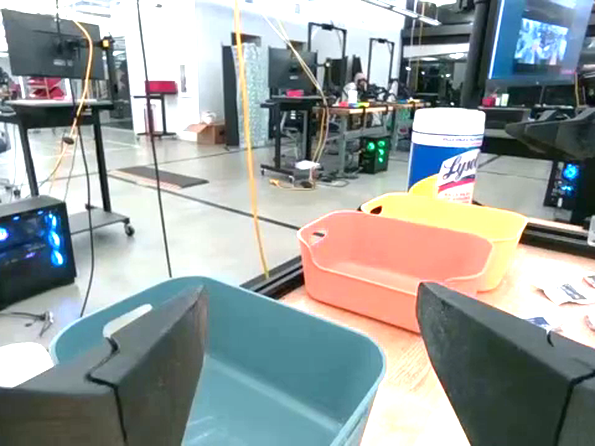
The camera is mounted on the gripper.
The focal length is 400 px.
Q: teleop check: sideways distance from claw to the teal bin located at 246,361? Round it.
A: From here, 3 cm to the left.
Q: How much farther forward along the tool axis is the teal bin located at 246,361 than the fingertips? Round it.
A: About 19 cm.
